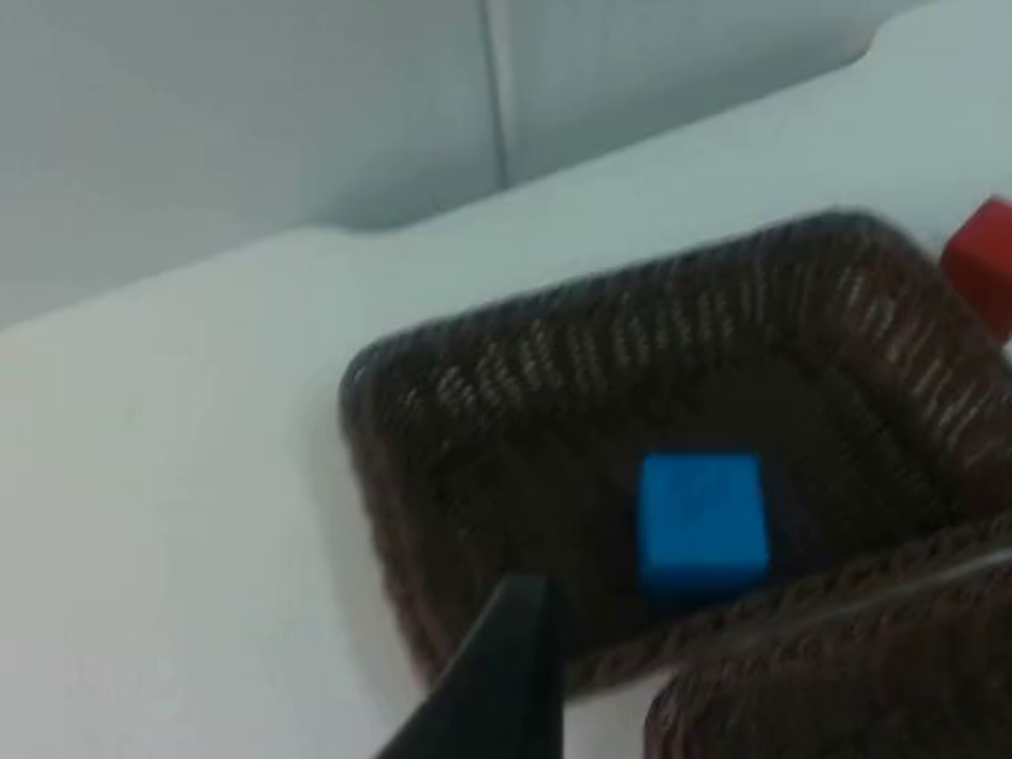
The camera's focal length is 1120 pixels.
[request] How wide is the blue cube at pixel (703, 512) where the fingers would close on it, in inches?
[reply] 2.1
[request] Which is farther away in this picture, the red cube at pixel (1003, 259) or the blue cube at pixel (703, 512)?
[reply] red cube
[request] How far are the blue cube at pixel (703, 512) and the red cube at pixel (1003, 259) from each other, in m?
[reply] 0.228
